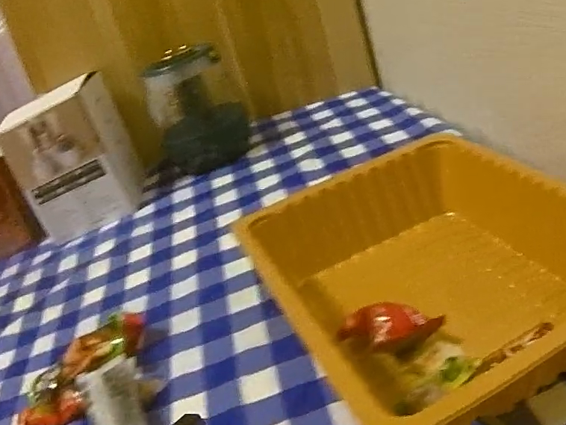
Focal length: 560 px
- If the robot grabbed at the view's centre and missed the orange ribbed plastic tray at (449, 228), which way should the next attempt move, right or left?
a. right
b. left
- a. right
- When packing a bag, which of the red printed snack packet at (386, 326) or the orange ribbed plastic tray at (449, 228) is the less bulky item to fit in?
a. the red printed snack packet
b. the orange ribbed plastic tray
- a. the red printed snack packet
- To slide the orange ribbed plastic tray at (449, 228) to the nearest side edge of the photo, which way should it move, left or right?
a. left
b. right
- b. right
